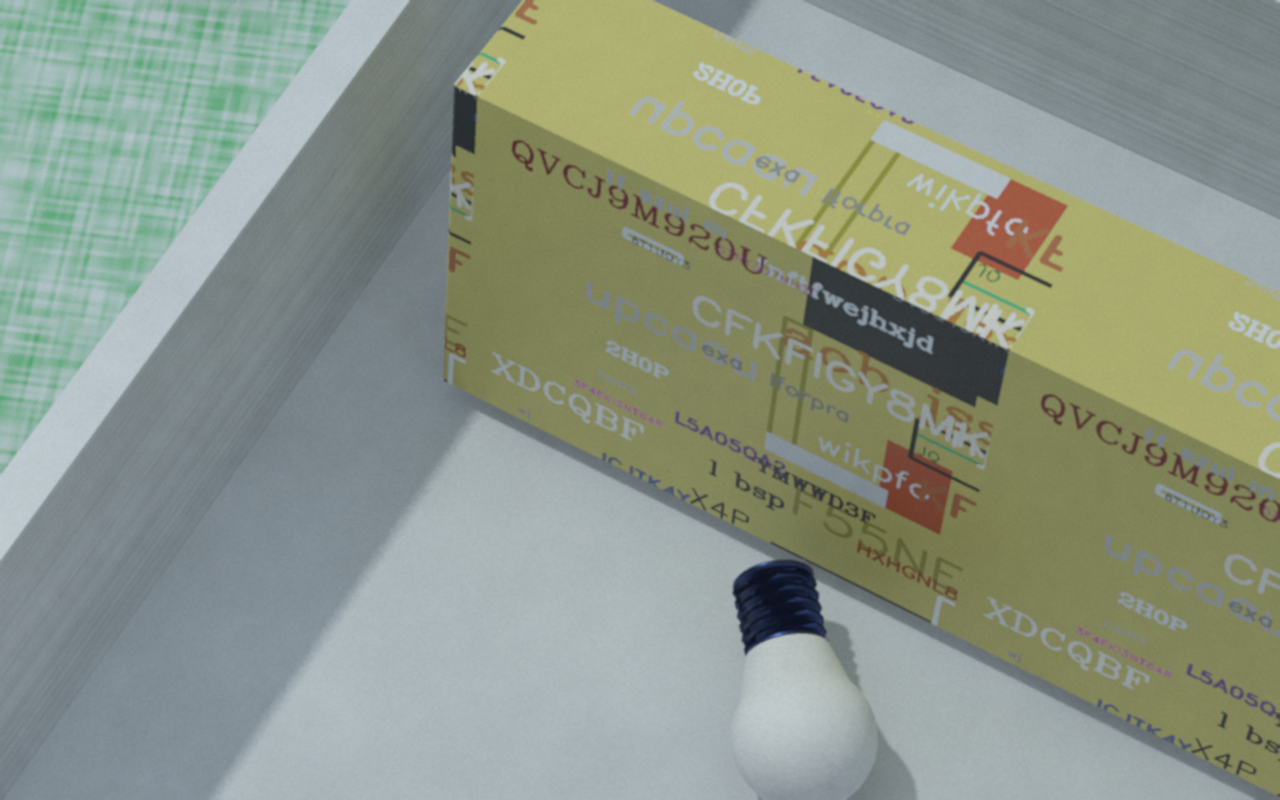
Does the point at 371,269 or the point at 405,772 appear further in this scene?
the point at 371,269

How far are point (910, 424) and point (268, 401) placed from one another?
0.14m

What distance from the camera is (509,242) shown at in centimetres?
82.0

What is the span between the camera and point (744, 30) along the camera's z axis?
3.004ft

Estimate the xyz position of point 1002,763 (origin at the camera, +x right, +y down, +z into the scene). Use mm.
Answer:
(71, 71, 828)

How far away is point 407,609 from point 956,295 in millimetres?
143

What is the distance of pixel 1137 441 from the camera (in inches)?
30.02

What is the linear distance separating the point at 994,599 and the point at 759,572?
4.6 centimetres

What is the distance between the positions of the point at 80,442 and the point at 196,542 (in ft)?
0.25

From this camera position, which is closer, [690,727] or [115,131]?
[690,727]

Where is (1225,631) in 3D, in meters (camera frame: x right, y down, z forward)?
(0.109, 0.043, 0.789)

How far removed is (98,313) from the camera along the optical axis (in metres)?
0.89

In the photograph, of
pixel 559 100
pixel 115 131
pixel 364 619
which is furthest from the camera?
pixel 115 131

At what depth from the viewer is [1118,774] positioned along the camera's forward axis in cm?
82.6

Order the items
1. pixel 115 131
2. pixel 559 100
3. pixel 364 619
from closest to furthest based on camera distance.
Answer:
pixel 559 100
pixel 364 619
pixel 115 131

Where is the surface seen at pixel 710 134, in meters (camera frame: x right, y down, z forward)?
(0.013, -0.050, 0.789)

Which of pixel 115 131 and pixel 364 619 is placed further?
pixel 115 131

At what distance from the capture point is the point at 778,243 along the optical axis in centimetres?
77.6

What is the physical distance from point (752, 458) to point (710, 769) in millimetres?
62

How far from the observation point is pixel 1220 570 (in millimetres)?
777

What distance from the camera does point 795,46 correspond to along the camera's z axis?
2.996 ft

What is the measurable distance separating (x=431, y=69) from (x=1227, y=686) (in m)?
0.20

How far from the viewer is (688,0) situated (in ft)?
3.02
